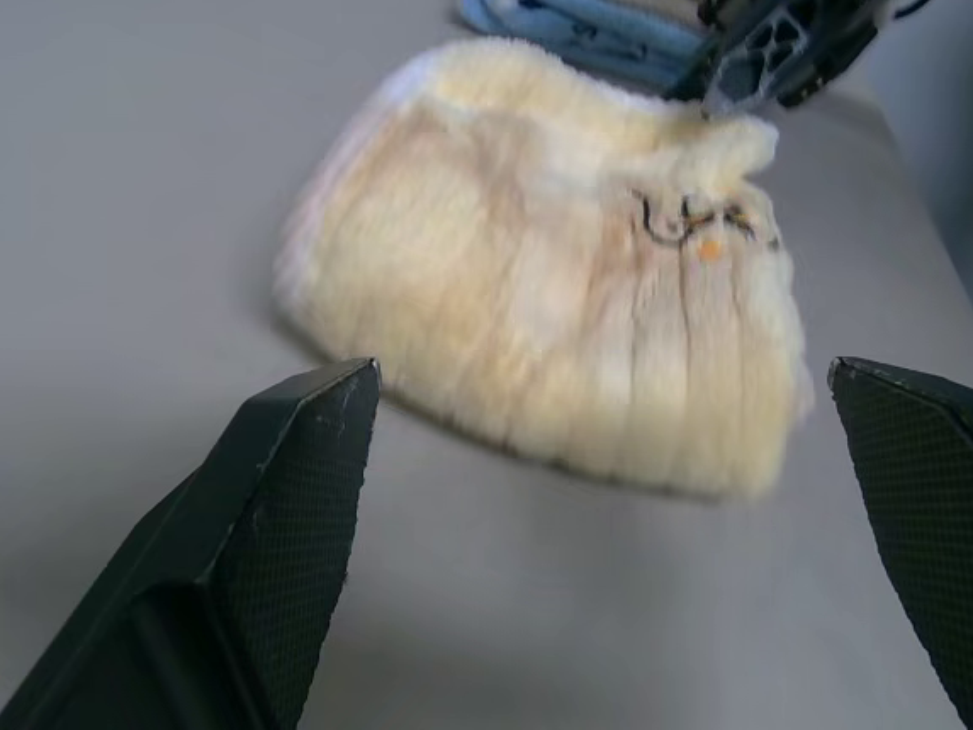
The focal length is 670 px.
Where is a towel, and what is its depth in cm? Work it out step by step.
Position in the image: (554, 258)
Edge pixels: (312, 179), (802, 341)
Span in pixels = √((802 - 312)² + (341 - 179)²) = 516 px
Physical span ≈ 12.7 cm
Depth = focal length · physical span / span in pixels = 670 · 12.7 / 516 = 16.5 cm
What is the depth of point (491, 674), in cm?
10.9
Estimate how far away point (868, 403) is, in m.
0.093
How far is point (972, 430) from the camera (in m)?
0.072
